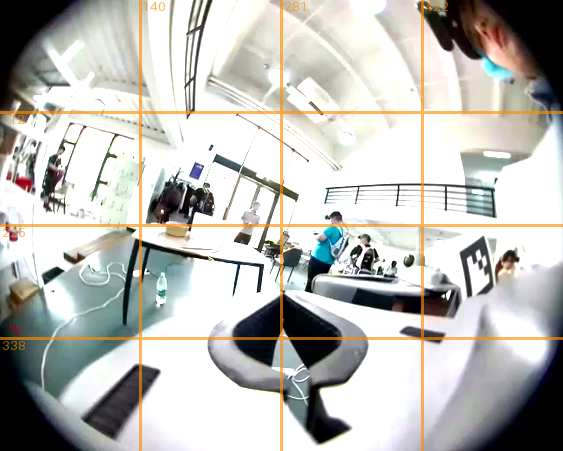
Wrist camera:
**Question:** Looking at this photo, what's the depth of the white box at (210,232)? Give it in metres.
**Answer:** 1.15 m

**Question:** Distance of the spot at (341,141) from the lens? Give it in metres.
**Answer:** 4.32 m

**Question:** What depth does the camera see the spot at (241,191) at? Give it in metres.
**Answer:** 4.48 m

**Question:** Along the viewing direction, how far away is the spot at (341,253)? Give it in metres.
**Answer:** 2.09 m

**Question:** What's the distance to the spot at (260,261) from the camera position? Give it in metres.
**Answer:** 1.25 m

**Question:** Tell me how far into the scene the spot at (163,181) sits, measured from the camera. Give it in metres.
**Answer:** 2.85 m

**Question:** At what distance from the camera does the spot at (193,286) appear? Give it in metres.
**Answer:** 1.57 m

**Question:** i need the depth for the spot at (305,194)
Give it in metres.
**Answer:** 5.65 m

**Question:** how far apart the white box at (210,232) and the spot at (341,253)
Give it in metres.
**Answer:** 1.95 m

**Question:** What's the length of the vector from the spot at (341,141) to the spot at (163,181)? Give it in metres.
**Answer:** 6.07 m

